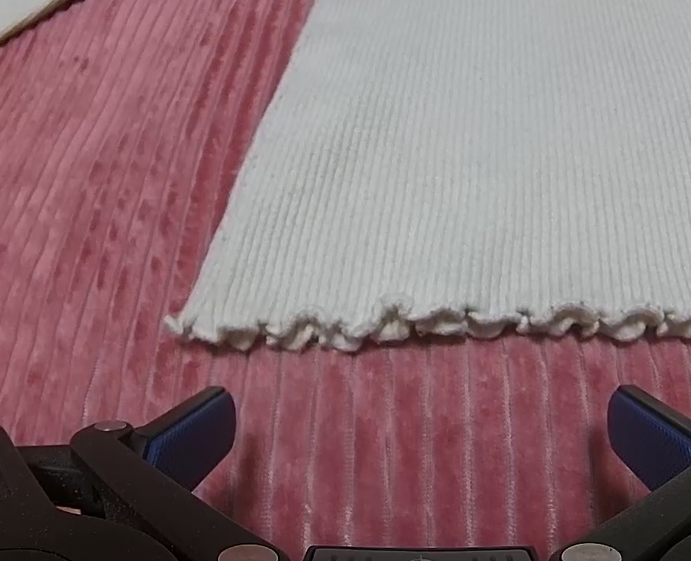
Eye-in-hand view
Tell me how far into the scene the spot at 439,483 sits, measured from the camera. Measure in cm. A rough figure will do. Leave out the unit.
16
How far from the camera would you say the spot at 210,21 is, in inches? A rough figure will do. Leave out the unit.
12
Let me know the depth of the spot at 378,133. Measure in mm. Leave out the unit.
227
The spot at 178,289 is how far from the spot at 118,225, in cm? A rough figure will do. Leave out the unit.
5
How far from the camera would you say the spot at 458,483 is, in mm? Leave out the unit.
160
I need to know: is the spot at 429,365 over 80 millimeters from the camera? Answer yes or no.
Yes
